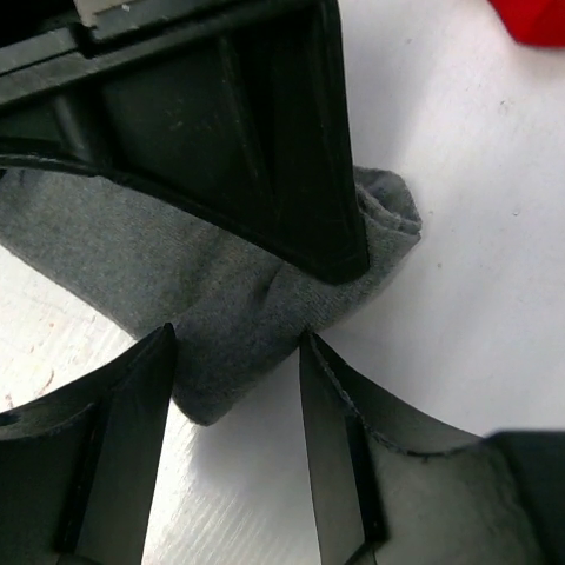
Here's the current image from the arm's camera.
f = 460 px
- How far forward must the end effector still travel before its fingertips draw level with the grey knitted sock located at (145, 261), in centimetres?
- ~3 cm.
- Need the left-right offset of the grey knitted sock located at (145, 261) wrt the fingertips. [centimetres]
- Left 4 cm.
